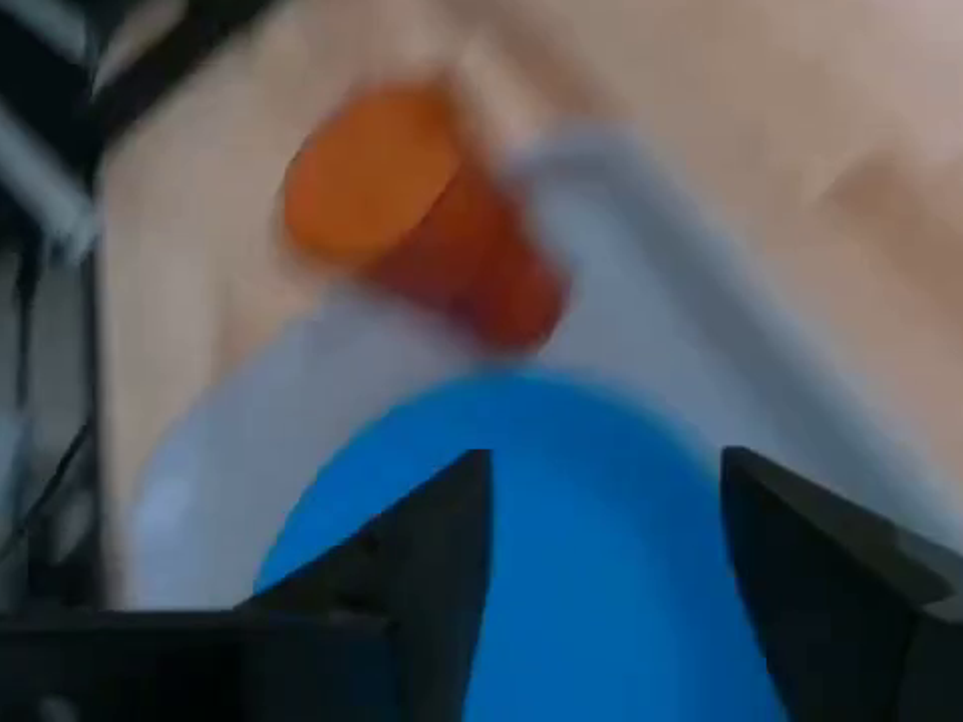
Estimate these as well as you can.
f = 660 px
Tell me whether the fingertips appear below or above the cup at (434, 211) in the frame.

below

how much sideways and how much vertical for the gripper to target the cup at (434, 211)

left by 2.0 in; up by 1.1 in

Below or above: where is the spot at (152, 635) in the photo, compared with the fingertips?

below

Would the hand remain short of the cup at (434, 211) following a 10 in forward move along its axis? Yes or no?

no

